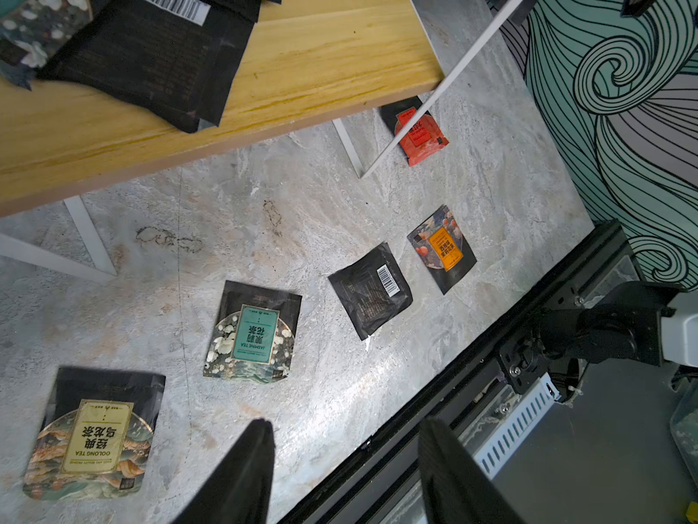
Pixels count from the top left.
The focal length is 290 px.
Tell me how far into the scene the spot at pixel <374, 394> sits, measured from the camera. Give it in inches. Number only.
13.1

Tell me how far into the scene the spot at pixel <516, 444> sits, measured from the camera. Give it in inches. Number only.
15.3

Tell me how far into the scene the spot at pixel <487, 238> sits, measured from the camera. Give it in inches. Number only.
17.4

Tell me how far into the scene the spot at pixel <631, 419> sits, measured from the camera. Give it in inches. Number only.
19.1

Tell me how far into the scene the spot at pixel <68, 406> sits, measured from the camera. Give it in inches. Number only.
9.2

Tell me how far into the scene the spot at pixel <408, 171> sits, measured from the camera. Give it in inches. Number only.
16.0

